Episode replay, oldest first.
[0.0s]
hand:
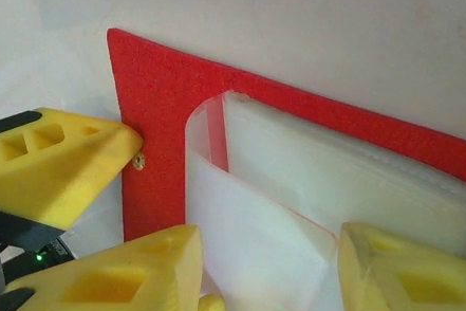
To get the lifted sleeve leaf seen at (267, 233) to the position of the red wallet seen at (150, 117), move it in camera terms 44 millimetres left, 30 millimetres up and 42 millimetres forward.
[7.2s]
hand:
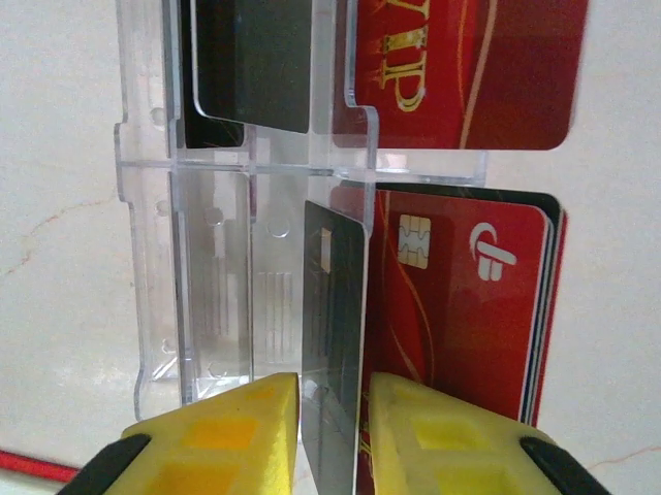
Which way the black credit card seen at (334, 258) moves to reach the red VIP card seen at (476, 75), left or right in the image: right.
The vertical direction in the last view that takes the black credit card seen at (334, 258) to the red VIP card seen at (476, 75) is up.
